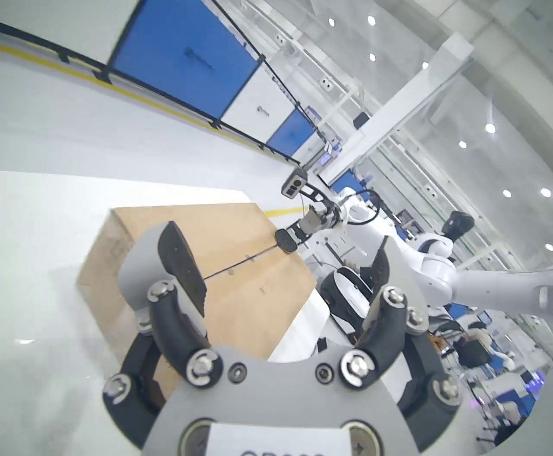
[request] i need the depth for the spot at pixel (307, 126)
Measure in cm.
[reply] Approx. 465.8 cm
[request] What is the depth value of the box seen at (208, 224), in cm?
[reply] Approx. 31.5 cm
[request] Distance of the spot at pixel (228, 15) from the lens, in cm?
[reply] Approx. 191.9 cm
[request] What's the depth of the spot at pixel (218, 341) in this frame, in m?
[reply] Approx. 0.214 m
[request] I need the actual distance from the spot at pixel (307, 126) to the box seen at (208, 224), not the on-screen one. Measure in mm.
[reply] Approx. 4964 mm
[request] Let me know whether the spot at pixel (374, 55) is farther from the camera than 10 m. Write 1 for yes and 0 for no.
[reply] 0
